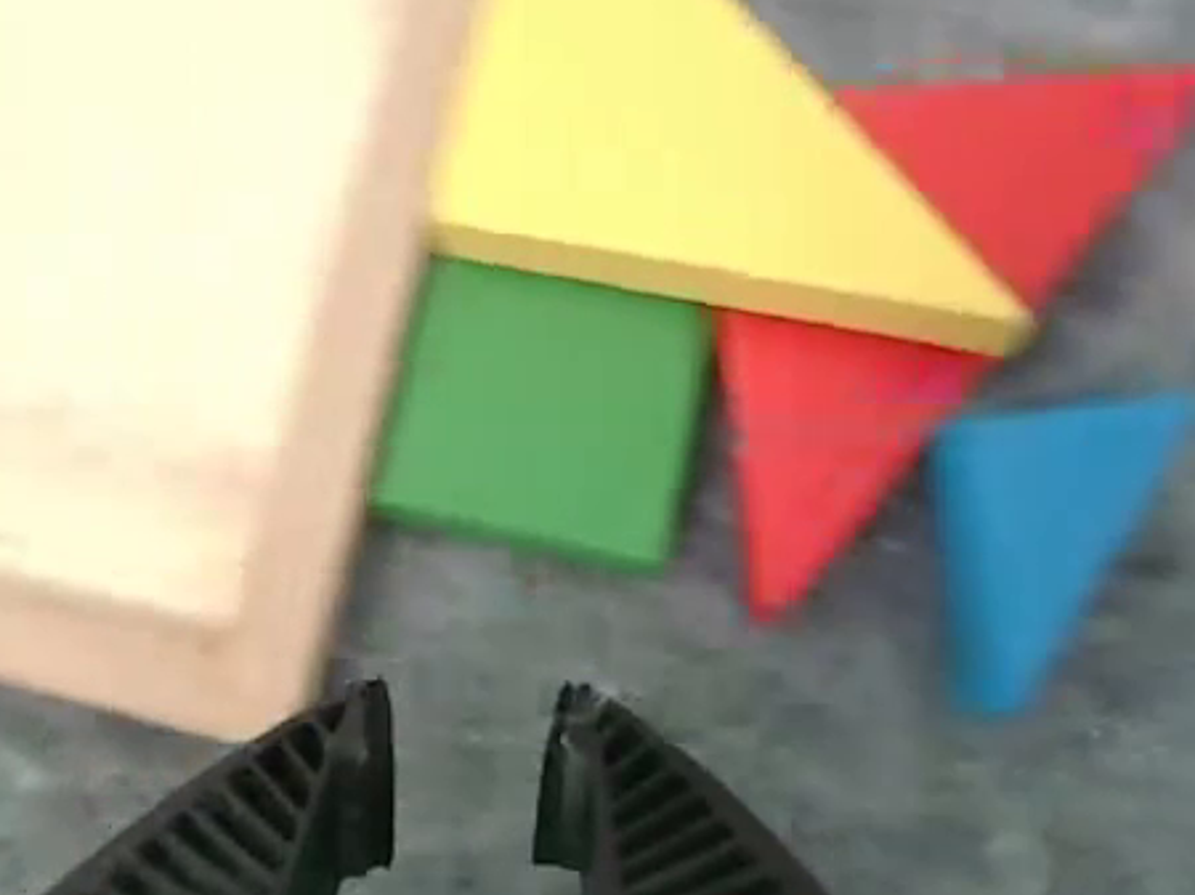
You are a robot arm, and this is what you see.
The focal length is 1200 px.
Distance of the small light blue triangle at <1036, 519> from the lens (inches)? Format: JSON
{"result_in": 5.6}
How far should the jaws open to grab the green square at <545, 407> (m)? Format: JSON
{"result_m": 0.037}
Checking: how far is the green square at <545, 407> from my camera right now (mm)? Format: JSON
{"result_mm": 148}
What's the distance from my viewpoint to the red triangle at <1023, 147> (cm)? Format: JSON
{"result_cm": 15.7}
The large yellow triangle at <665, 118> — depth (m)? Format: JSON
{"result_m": 0.156}
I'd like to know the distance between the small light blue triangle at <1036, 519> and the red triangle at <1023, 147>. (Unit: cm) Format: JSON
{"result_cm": 5.1}
